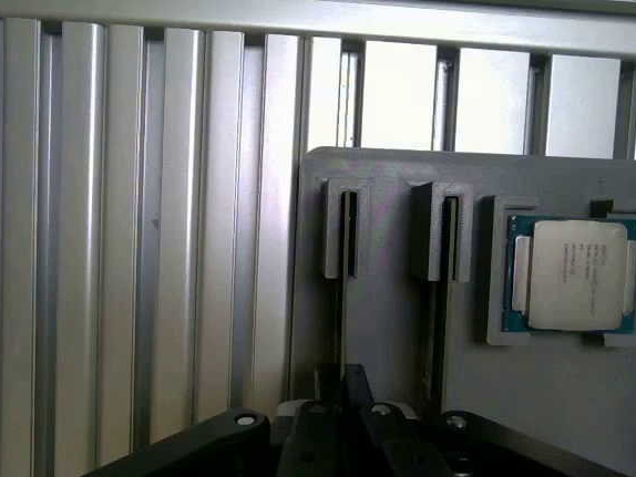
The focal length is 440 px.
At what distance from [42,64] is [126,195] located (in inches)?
2.46

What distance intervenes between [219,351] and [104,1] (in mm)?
148

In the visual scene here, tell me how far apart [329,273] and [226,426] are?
70 millimetres

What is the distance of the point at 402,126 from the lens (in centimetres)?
18.3

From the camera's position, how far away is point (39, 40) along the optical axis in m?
0.17

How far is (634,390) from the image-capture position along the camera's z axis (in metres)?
0.18

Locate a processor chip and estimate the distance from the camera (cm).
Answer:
(576, 272), 16.7 cm

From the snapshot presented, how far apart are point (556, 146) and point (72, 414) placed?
0.759ft

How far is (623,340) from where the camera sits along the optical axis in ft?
0.56

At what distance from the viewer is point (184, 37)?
0.18m

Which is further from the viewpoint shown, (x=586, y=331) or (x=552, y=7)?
(x=552, y=7)

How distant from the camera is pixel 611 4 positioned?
0.626ft

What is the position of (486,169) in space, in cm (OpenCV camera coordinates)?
(6.8, -2.8, 17.9)

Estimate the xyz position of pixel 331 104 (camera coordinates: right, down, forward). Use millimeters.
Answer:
(6, -55, 181)

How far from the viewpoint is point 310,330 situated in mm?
178

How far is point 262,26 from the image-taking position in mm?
178

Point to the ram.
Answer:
(340, 315)

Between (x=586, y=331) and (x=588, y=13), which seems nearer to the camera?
(x=586, y=331)
